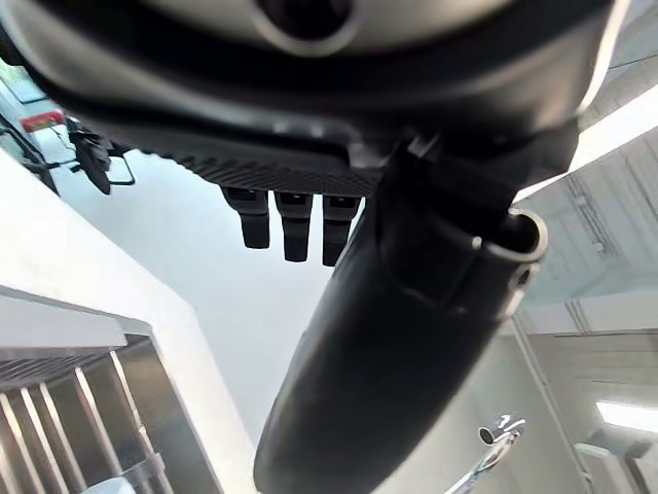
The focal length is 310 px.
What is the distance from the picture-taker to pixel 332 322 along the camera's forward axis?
66mm

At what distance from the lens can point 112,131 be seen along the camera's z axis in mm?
56

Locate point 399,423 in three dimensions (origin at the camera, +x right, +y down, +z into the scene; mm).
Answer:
(12, 36, 69)

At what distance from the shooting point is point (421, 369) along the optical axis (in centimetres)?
6.3

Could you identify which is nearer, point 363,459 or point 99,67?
point 99,67

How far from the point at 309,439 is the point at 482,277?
58mm

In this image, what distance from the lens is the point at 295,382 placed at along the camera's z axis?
78mm

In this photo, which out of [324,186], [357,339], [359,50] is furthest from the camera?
[324,186]

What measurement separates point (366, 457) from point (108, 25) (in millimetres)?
93

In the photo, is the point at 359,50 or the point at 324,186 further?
the point at 324,186

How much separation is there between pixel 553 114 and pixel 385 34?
0.094ft

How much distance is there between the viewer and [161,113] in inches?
2.03

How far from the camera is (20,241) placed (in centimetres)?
28.9

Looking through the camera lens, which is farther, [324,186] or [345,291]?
[324,186]

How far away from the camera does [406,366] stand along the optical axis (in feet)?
0.21

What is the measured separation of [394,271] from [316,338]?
0.085 feet

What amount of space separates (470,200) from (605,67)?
0.03 m

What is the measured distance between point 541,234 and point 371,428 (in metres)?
0.05

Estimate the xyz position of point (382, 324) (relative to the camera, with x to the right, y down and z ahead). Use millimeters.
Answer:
(8, 13, 61)

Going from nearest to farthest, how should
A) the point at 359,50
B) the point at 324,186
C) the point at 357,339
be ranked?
1. the point at 359,50
2. the point at 357,339
3. the point at 324,186

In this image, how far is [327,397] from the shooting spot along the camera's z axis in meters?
0.07

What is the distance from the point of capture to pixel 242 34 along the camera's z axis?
4.2 cm

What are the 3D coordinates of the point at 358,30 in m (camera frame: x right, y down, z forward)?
(0.002, -0.030, 0.040)
